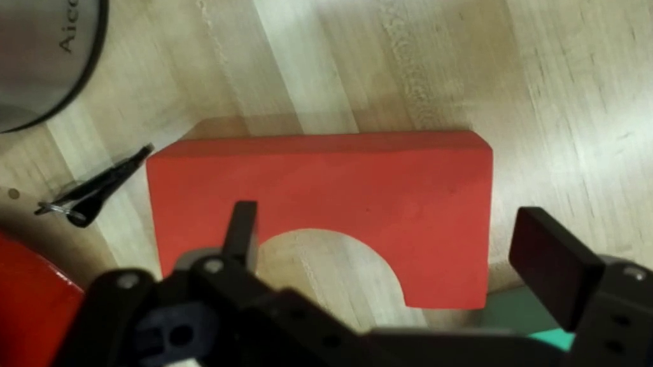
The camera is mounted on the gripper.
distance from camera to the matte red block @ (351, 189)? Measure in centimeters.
20.2
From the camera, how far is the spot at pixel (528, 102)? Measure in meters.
0.219
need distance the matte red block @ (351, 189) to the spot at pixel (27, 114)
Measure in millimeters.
168
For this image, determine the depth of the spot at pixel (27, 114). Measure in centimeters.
22.7
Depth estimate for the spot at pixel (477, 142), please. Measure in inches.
8.0
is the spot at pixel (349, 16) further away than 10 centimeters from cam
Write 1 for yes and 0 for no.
1
